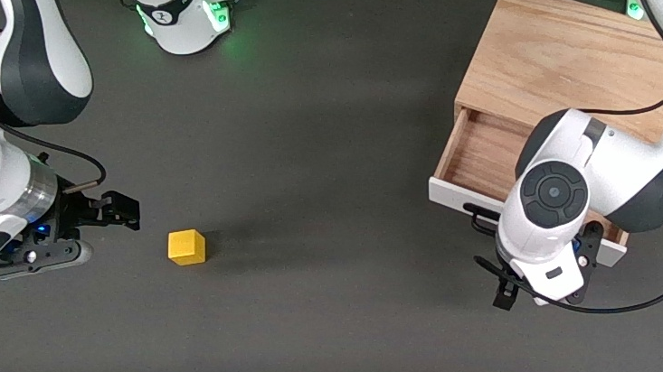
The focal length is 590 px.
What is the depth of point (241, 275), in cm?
108.7
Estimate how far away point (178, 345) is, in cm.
103.9
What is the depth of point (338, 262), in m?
1.091
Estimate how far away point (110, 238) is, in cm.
112.4
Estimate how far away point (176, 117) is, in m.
1.214
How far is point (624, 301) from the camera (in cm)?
104.8
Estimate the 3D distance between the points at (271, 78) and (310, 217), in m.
0.330
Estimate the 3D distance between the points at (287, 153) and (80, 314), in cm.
47.9
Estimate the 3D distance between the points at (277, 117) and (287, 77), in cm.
9.9
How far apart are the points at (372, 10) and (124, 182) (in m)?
0.622
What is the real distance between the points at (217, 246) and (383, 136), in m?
0.382
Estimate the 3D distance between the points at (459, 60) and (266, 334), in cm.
66.3
